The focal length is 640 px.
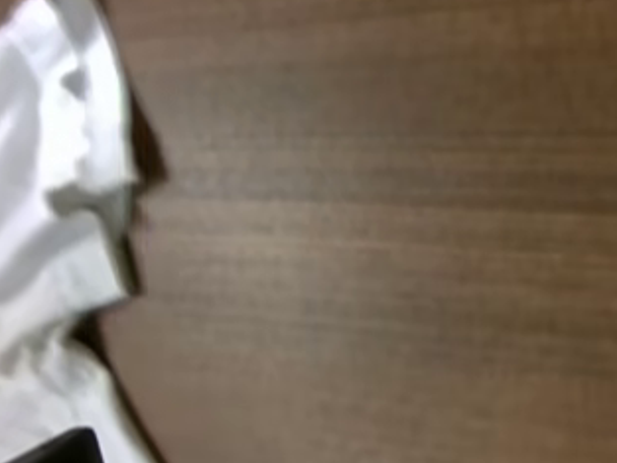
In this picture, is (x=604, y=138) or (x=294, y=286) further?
(x=294, y=286)

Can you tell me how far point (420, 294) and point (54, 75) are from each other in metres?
0.187

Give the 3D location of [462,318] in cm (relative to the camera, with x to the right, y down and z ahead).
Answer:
(5.2, 2.9, 20.9)

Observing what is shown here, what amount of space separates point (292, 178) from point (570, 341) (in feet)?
0.373

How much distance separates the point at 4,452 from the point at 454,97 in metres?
0.249

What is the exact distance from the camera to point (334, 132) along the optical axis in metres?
0.232

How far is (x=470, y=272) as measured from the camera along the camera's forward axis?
0.681 feet

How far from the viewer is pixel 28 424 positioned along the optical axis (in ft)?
0.989

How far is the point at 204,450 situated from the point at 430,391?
97 mm

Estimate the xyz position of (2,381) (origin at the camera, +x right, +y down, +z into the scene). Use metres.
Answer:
(-0.131, 0.066, 0.309)

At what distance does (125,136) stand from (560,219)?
177 mm

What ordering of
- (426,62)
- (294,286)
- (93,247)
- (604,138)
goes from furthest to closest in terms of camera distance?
1. (93,247)
2. (294,286)
3. (426,62)
4. (604,138)

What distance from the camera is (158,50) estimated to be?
26.9 centimetres

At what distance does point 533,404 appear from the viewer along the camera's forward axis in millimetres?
197

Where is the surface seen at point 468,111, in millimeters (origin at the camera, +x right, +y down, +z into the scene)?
(53, -40, 208)

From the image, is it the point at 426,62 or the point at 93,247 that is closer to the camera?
the point at 426,62

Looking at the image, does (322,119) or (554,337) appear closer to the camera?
(554,337)

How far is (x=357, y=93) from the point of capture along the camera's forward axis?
0.227 metres

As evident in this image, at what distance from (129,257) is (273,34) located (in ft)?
0.351

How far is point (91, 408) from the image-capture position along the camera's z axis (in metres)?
0.283

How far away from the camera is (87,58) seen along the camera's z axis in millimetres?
286

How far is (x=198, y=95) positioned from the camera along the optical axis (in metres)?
0.260

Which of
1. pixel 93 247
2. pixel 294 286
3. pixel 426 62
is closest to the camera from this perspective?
pixel 426 62
